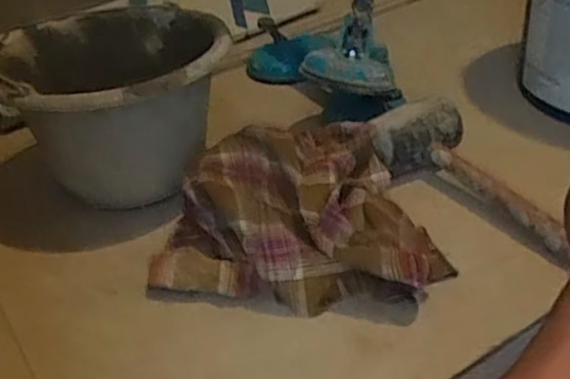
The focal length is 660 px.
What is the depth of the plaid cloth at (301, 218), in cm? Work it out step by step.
Opposite edges: (146, 284), (457, 272)
Actual size ≈ 30.1 cm
Apparent size = √((457 - 146)² + (284 - 272)²) = 311 px
Distance = focal length × actual size / apparent size = 660 × 30.1 / 311 = 63.9 cm
